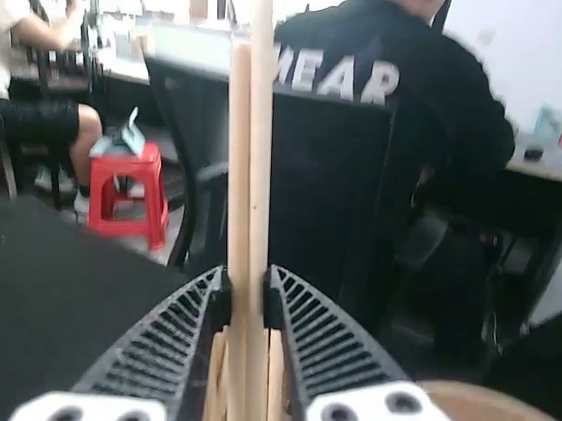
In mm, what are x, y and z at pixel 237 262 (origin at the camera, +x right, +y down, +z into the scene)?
(-14, 17, 134)

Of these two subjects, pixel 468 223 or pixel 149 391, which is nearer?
pixel 149 391

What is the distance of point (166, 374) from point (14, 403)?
28.8cm

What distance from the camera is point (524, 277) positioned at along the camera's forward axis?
5.406 ft

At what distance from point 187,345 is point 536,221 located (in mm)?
1734

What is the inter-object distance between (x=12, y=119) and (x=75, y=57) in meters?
0.487

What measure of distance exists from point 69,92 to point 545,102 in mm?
2021

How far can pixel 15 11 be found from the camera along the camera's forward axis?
1.334 meters

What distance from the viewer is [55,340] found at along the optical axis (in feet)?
1.140

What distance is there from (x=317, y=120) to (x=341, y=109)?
4.0 cm

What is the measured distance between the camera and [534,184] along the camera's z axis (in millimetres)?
1474

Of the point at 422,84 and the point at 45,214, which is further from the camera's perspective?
the point at 422,84

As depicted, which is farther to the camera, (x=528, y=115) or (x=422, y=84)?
(x=528, y=115)

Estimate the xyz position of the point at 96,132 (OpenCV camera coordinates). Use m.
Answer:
(-0.756, -0.321, 1.681)

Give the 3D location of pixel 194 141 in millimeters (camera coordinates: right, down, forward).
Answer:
(-160, -128, 758)

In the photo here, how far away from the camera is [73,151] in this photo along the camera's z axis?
66.62 inches

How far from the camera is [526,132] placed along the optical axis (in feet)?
5.736

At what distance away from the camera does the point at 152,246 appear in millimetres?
1680

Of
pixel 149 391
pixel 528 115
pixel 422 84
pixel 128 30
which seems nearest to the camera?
pixel 149 391

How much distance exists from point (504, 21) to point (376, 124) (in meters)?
1.504

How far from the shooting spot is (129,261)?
0.462 meters

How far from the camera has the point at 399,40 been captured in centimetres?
63.6

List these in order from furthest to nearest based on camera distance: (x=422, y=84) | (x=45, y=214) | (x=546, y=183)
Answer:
(x=546, y=183)
(x=422, y=84)
(x=45, y=214)
